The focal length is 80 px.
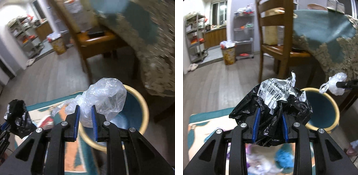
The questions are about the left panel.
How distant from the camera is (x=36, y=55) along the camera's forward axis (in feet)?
5.908

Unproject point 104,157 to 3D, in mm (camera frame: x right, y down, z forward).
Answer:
(105, 417, 351)

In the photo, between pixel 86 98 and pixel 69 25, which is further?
pixel 69 25

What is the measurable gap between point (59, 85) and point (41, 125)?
55.0 cm

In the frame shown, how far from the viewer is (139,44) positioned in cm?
20.0

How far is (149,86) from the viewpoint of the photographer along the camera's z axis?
235 mm

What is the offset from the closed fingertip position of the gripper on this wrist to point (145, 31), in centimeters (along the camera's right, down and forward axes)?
(14.8, -17.9, 0.3)

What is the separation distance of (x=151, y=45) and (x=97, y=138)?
23.3cm

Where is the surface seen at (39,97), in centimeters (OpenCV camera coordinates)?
(-54.4, 10.9, 81.5)

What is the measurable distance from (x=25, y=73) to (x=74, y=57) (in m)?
1.181

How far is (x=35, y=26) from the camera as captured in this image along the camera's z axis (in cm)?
200.2

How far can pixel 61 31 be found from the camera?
1106 millimetres

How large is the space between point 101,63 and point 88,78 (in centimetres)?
42.5

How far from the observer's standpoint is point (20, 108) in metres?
0.154

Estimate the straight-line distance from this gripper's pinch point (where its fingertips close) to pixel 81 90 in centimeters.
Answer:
58.2

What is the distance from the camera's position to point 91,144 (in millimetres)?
222

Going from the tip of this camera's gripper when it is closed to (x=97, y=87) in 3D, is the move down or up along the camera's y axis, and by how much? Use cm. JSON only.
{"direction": "up", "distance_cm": 3.8}

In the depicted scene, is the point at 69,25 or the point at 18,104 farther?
the point at 69,25

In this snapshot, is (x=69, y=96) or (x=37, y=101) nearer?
(x=69, y=96)

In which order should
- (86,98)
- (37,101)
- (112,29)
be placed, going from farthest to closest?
(37,101) → (112,29) → (86,98)

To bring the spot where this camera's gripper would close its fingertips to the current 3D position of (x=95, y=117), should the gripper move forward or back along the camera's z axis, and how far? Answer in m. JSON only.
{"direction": "back", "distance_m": 0.042}

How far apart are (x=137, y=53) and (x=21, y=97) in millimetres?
1387

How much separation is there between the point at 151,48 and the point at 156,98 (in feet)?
1.677

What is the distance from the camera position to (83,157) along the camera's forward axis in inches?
8.62

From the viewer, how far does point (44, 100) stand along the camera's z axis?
0.763m

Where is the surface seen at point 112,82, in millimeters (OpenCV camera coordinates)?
(41, -9, 131)

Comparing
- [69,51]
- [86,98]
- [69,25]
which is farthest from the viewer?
[69,51]
